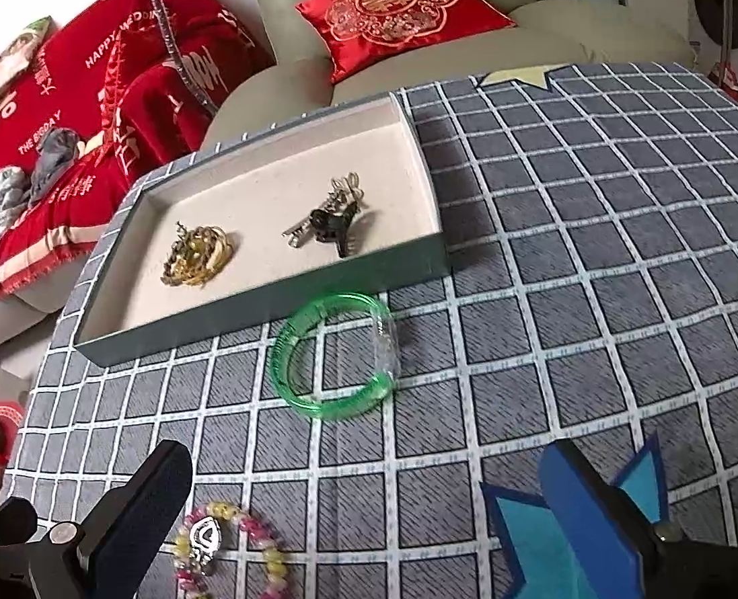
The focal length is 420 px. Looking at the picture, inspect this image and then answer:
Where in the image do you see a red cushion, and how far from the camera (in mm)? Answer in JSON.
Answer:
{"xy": [399, 13], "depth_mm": 738}

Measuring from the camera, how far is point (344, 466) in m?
0.188

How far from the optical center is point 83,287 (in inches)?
14.70

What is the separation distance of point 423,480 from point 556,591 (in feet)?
0.263

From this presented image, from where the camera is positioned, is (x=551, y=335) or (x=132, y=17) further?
(x=132, y=17)

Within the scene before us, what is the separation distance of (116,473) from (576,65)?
0.575 metres

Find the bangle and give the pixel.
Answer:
[336,355]

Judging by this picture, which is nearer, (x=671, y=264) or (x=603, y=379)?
(x=603, y=379)

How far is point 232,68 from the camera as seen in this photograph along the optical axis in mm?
1139

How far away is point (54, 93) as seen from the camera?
1.140 metres

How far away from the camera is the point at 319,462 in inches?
7.59

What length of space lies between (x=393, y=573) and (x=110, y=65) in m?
1.213

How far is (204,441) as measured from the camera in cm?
22.0

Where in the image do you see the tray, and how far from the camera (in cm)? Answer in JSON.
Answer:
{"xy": [268, 312], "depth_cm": 25.2}

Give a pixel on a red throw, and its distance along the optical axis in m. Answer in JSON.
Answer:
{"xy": [73, 90], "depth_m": 1.153}

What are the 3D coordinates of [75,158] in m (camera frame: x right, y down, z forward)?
(-1.071, -0.538, 1.177)

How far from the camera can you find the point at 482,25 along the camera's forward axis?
70.5 centimetres

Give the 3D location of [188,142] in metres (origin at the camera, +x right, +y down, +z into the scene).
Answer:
(-0.406, -0.364, 0.831)

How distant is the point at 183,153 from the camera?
86.1 centimetres

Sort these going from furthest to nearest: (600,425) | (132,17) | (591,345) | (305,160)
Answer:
(132,17)
(305,160)
(591,345)
(600,425)

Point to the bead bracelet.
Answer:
(235, 561)

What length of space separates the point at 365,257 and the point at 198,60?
3.587 ft
